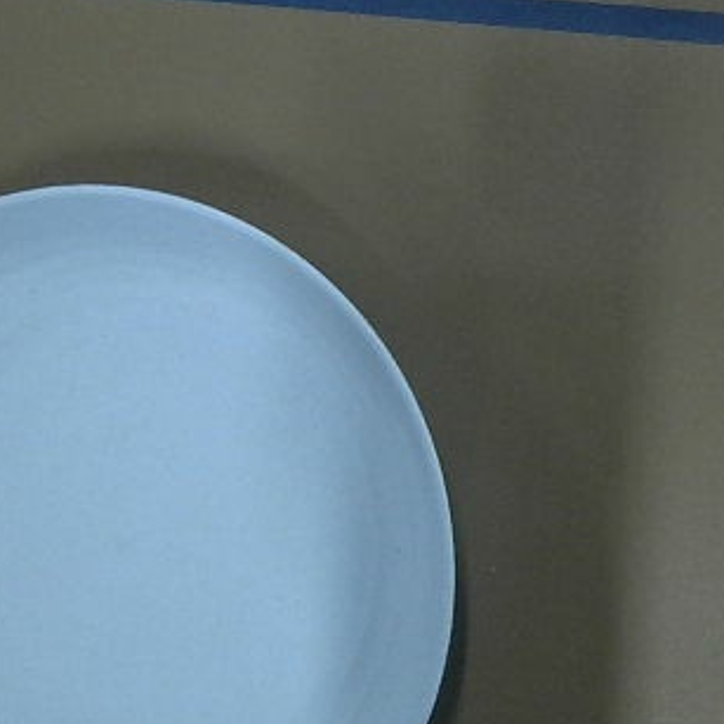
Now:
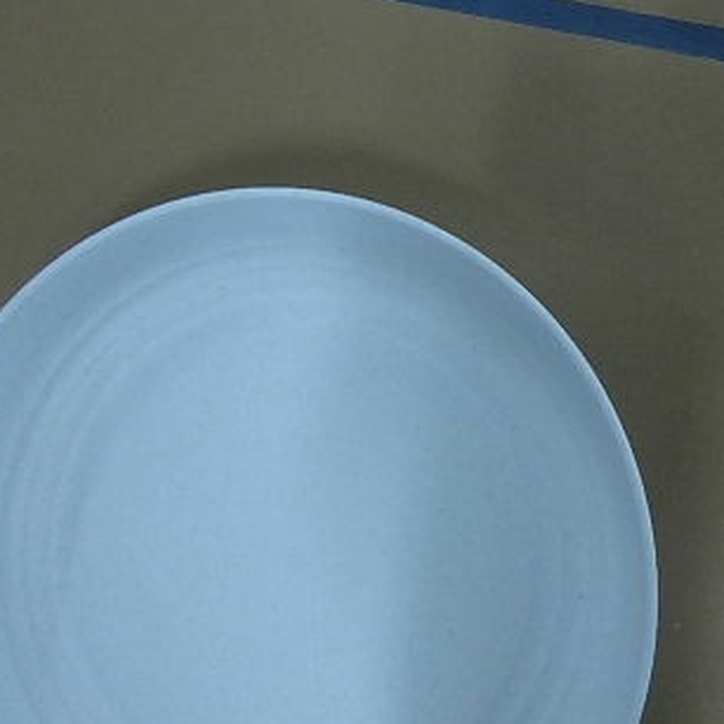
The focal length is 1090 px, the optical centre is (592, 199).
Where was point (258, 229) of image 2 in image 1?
[56, 230]
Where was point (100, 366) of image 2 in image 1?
out of view
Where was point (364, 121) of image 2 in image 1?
[157, 118]
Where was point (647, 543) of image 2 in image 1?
[441, 489]
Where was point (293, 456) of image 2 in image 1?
[115, 445]
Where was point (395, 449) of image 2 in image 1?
[210, 428]
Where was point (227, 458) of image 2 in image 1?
[53, 454]
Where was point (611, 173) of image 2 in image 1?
[394, 144]
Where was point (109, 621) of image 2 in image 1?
out of view
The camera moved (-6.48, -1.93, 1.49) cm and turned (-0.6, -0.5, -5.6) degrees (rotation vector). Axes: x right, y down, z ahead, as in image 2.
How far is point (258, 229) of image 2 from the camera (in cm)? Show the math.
Match in image 1: (56, 230)
Lens distortion: small
Without the rotation = (56, 230) rotated by (0.6, 0.5, 5.6) degrees = (68, 167)
Disparity in x = 68 - 258 = -190 px
Pixels from centre = 68 - 592 = -524 px
Depth = (focal length · move right - pixels from centre · move ahead) / disparity = (1090 · (-6.48) - (-524) · 1.49) / (-190) = (-7063.2 - (-780.76)) / (-190) = -6282.44 / (-190) = 33.1 cm
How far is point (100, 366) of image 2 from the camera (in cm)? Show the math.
Match in image 1: out of view, so can't triangulate
Estimated depth ≈ 34.1 cm
